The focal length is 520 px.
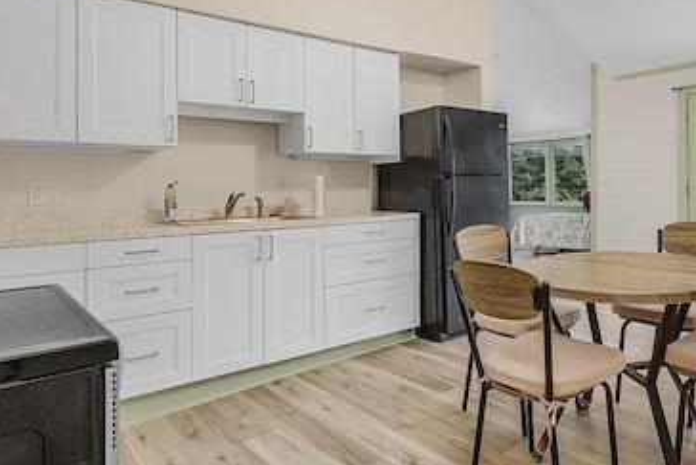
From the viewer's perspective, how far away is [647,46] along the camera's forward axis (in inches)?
181

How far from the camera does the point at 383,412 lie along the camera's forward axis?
8.87 feet

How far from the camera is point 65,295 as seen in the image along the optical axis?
1.31m

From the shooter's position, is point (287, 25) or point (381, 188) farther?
point (381, 188)

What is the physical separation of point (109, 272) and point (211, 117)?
119cm

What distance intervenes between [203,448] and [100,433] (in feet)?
5.66

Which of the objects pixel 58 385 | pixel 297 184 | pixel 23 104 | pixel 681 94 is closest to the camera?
pixel 58 385

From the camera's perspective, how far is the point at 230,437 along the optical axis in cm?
260

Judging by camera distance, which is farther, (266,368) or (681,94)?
(681,94)

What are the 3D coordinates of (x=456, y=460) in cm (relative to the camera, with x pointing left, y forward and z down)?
(-46, 216, 94)

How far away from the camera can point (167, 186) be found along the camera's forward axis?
11.1ft

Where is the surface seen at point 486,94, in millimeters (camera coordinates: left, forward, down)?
(-1215, 4281, -1198)

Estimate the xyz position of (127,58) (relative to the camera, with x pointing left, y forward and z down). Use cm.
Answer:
(111, 294, -92)

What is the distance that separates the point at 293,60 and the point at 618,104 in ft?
12.9

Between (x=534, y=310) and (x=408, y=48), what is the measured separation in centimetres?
282

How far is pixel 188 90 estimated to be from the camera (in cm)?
310

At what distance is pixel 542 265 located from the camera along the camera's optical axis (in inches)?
89.2

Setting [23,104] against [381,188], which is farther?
[381,188]

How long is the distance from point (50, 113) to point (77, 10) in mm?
528

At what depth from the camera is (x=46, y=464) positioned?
89 cm

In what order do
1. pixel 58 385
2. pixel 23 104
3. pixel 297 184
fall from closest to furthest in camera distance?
pixel 58 385 < pixel 23 104 < pixel 297 184

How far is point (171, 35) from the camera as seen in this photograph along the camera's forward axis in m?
3.04

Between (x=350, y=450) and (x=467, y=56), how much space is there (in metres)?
3.19
